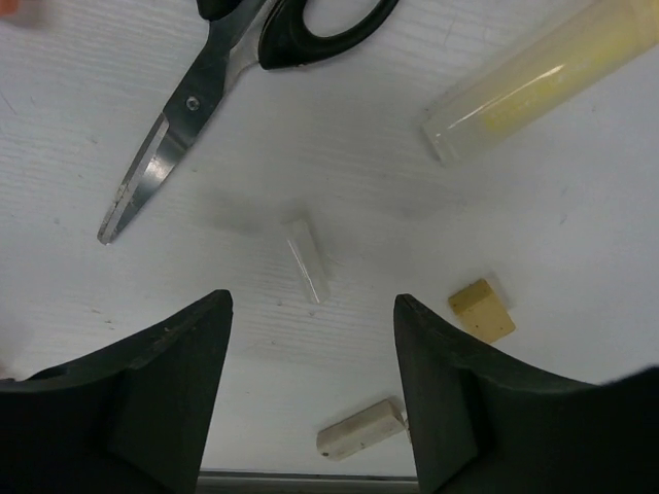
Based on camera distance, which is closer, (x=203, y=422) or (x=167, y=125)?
(x=203, y=422)

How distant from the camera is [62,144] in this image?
14.1 centimetres

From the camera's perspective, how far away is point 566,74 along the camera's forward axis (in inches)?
5.42

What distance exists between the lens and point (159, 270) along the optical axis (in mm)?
175

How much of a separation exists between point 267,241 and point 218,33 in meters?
0.080

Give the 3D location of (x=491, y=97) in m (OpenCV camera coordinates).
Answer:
(0.060, -0.056, 0.143)

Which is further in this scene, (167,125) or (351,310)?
(351,310)

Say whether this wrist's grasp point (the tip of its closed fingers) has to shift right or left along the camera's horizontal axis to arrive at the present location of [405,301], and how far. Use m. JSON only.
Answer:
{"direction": "right", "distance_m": 0.032}

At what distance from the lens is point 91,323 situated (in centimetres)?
18.6

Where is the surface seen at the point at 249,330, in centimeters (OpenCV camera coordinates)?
(-3.8, 3.9, 20.0)

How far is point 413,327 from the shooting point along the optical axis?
4.54 inches

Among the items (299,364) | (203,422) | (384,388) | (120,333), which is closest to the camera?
(203,422)

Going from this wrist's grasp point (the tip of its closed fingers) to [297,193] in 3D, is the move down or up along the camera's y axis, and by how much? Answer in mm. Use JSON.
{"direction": "up", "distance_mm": 41}

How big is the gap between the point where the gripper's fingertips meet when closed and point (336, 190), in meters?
0.046

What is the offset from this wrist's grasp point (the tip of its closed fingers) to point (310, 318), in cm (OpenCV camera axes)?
(-0.2, 1.6, 5.1)

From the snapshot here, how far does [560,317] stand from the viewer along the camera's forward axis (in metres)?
0.223

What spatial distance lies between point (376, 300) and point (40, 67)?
6.28 inches

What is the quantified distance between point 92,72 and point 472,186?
5.80 inches

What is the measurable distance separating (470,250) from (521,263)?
3.1 centimetres

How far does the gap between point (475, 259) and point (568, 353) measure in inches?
4.26

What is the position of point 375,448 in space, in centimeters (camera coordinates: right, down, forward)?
(3.4, 13.4, 27.4)

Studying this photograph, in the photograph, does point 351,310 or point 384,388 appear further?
point 384,388

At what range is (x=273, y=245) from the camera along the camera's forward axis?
17.5 cm

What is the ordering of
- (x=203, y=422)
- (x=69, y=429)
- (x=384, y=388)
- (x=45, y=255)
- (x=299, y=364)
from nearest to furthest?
(x=69, y=429)
(x=203, y=422)
(x=45, y=255)
(x=299, y=364)
(x=384, y=388)

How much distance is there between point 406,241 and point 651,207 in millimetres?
119

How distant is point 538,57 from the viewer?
5.46 inches

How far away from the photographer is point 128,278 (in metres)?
0.175
